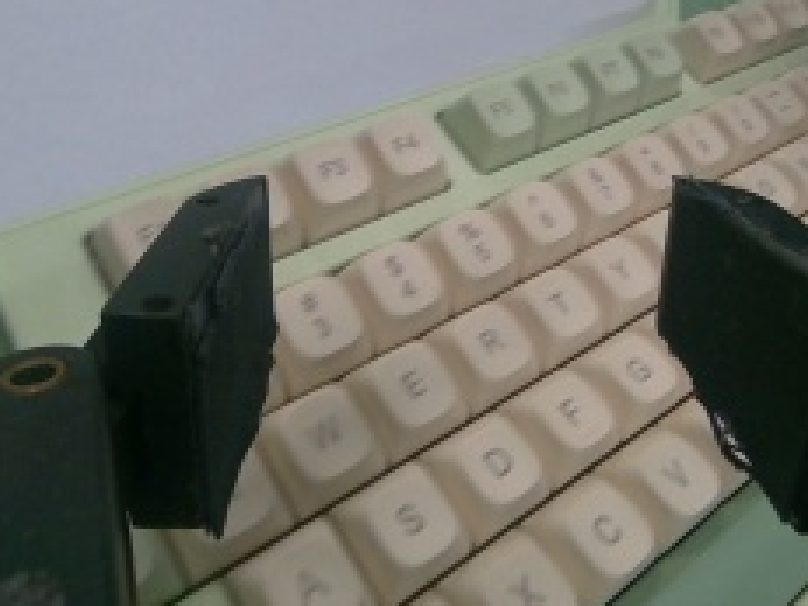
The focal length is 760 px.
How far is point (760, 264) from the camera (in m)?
0.081
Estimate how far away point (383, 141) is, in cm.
16.2
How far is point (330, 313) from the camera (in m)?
0.137
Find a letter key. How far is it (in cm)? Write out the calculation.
Position in the image: (491, 383)
Edge pixels: (472, 314), (513, 391)
Size in the image = √((513 − 472)² + (391 − 314)²) = 87 px
Real size ≈ 1.6 cm
Depth = focal length × real size / size in the image = 760 × 1.6 / 87 = 14.0 cm
